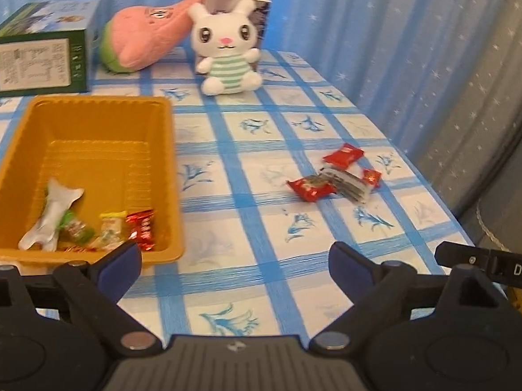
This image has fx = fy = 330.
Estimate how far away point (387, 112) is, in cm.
107.5
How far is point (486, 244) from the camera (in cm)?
105.9
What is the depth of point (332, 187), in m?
0.466
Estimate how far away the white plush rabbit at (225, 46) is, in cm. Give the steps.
Actual size ≈ 11.5 cm
Edge pixels: (194, 50), (255, 43)
Size in pixels = √((255 - 194)² + (50 - 43)²) = 61 px
Depth = focal length · actual size / size in pixels = 330 · 11.5 / 61 = 62.2 cm
